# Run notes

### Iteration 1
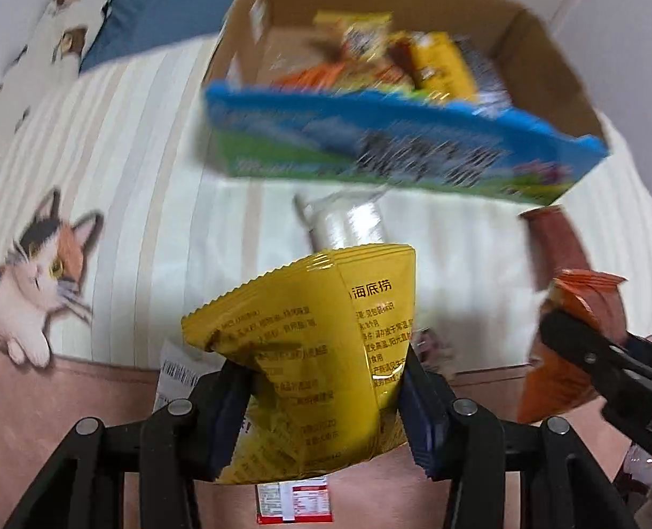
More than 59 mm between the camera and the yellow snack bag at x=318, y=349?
Yes.

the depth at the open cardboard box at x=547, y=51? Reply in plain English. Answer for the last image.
Roughly 261 mm.

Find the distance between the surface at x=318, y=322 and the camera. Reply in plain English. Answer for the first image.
The depth is 88 mm.


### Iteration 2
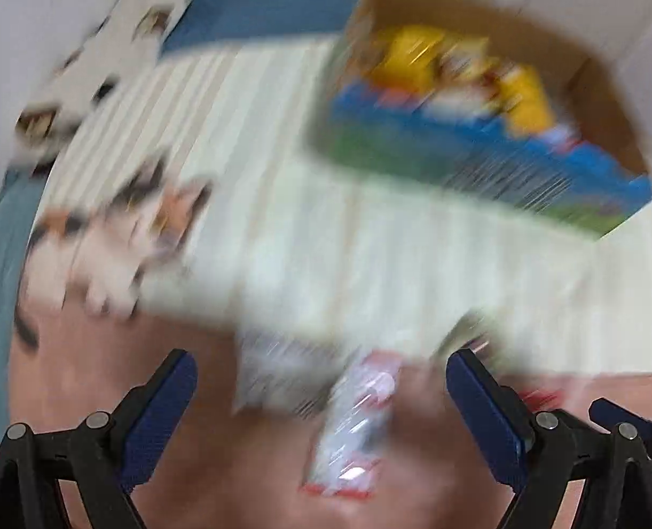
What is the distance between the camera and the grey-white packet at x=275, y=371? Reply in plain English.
247 mm from the camera.

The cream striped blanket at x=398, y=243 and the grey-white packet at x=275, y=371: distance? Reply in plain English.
Around 148 mm.

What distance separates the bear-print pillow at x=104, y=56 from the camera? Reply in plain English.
The depth is 718 mm.

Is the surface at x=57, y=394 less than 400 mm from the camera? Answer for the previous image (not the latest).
Yes.

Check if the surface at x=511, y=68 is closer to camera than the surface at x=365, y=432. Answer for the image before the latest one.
No.

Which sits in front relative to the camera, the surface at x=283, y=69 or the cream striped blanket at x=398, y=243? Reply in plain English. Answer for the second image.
the cream striped blanket at x=398, y=243

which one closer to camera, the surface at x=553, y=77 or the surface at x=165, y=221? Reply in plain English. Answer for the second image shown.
The nearer one is the surface at x=165, y=221.

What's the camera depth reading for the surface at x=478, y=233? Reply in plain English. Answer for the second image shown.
Roughly 283 mm.

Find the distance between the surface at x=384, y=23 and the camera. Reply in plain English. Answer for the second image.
Approximately 351 mm.

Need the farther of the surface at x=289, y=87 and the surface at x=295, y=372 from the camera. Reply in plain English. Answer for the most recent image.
Farther: the surface at x=289, y=87

